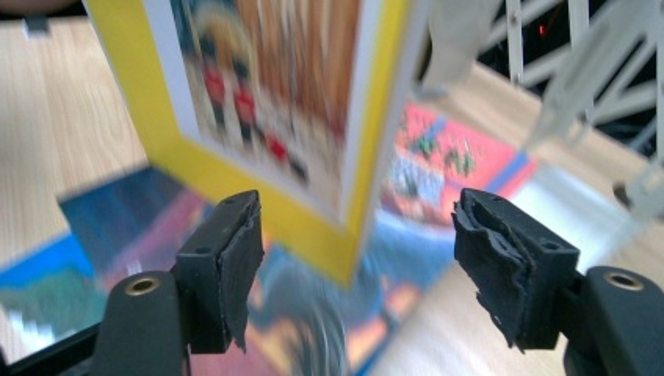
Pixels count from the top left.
Is the surface at (210, 207) nearer to the point the photo was taken from than the surface at (603, 180)? Answer: yes
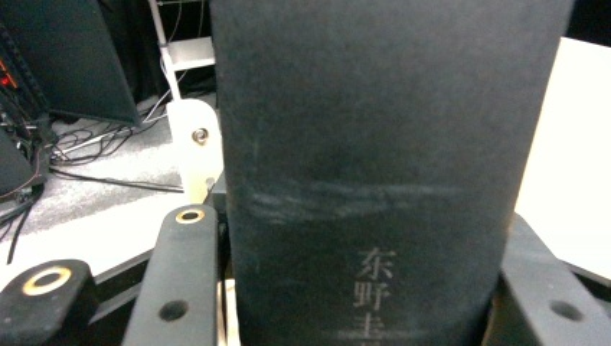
Is the surface at (208, 52) nearer to the point the photo was taken from than the surface at (492, 130)? Answer: no
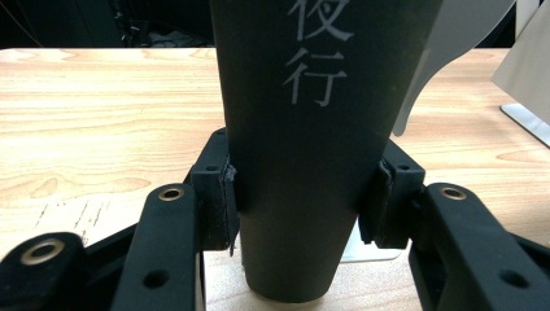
Is the surface at (420, 284) nearer to the point the photo was taken from than the surface at (8, 110)? Answer: yes
